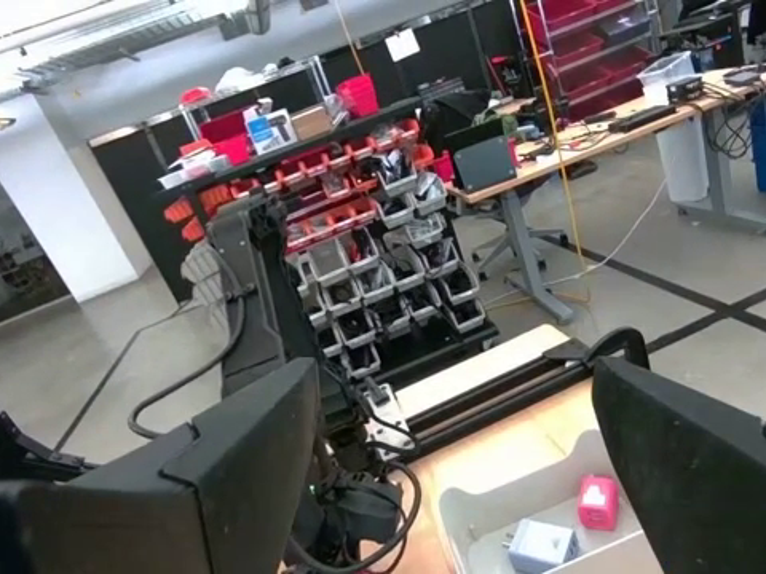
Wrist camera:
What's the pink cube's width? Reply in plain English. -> To grasp the pink cube, the gripper must open about 1.5 inches.
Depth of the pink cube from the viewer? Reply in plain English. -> The scene depth at the pink cube is 20.8 inches.
